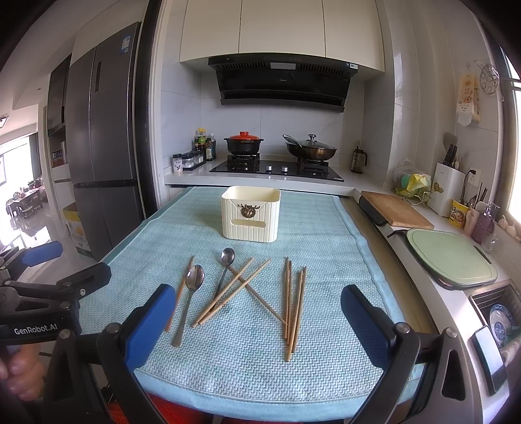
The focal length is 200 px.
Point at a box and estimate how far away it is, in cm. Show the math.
Location: (248, 209)
Opposite edges: (221, 211), (278, 215)
Span in the image = sqrt((278 - 221)^2 + (215 - 211)^2) = 57 px
Physical span: about 15.7 cm
Depth = focal length * physical span / span in the image = 200 * 15.7 / 57 = 55.1 cm
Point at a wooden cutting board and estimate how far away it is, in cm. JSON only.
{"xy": [393, 208], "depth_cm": 64.2}
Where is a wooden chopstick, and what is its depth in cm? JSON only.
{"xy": [214, 311], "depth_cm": 34.3}
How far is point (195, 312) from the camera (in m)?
0.347
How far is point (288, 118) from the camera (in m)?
1.323
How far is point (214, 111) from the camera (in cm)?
135.0
